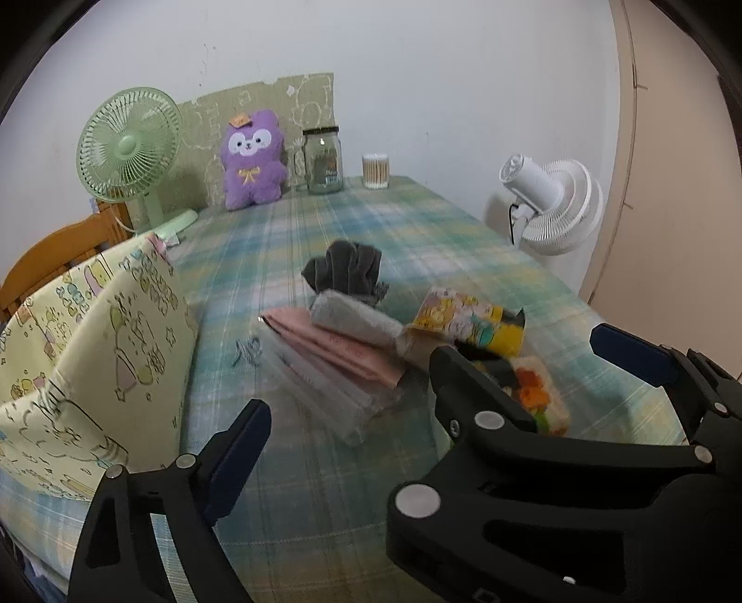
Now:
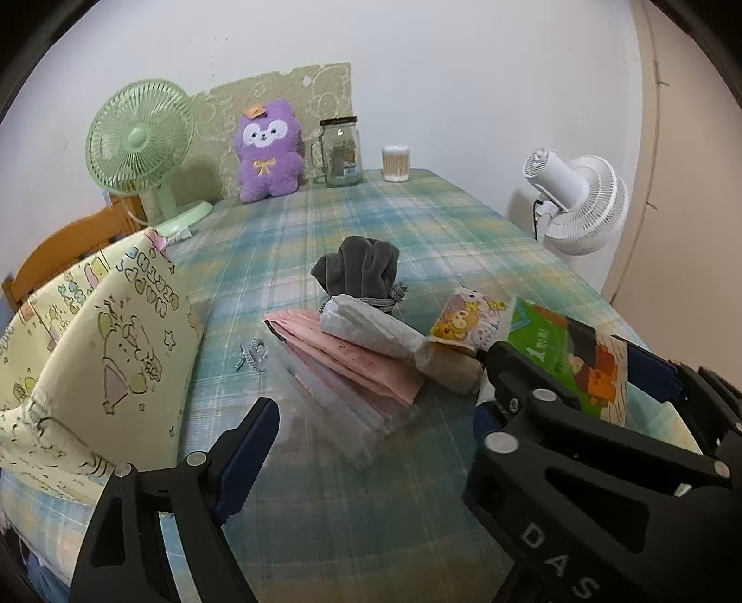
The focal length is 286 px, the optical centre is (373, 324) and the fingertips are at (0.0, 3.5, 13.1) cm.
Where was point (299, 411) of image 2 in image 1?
[294, 398]
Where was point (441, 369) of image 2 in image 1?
[420, 354]
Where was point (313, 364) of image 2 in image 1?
[306, 354]
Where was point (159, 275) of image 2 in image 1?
[160, 276]
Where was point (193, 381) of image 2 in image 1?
[191, 377]
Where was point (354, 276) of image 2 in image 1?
[340, 275]
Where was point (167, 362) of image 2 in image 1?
[169, 357]
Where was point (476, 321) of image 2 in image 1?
[451, 315]
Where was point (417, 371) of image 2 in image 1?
[399, 356]
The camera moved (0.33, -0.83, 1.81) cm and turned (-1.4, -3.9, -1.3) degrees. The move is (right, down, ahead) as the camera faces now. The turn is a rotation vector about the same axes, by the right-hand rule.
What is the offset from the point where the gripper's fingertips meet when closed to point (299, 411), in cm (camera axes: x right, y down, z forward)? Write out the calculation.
Match in image 1: (294, 398)
Lens distortion: small
Corrected for the turn = (294, 398) rotated by (1.4, 3.9, 1.3) degrees = (313, 388)
Parallax in y = 388 − 411 = -23 px
Pixels from centre = 388 − 324 = 64 px
Depth = (focal length × move down − pixels from centre × move ahead) ÷ parallax = (286 × (-0.83) − 64 × 1.81) ÷ (-23) = (-237.38 − 115.84) ÷ (-23) = -353.22 ÷ (-23) = 15.4 cm
Right of the camera ≈ -4.2 cm
Down from the camera ≈ 5.0 cm
Offset = (right, down, depth) − fingertips = (-4.2, 5.0, 15.4) − (0.0, 3.5, 13.1) = (-4.2, 1.5, 2.3) cm
If I closed now, would that point be between the fingertips? no
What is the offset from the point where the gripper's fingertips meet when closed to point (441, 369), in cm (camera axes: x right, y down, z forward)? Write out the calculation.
Match in image 1: (420, 354)
Lens distortion: small
Corrected for the turn = (420, 354) rotated by (1.4, 3.9, 1.3) degrees = (439, 349)
Parallax in y = 349 − 369 = -20 px
Pixels from centre = 349 − 324 = 25 px
Depth = (focal length × move down − pixels from centre × move ahead) ÷ parallax = (286 × (-0.83) − 25 × 1.81) ÷ (-20) = (-237.38 − 45.25) ÷ (-20) = -282.63 ÷ (-20) = 14.1 cm
Right of the camera = (x − centre x) × depth ÷ focal length = (441 − 373) × 14.1 ÷ 286 = 3.4 cm
Down from the camera = (y − centre y) × depth ÷ focal length = (369 − 324) × 14.1 ÷ 286 = 2.2 cm
Offset = (right, down, depth) − fingertips = (3.4, 2.2, 14.1) − (0.0, 3.5, 13.1) = (3.4, -1.3, 1.0) cm
If I closed now, would that point be between the fingertips? maybe
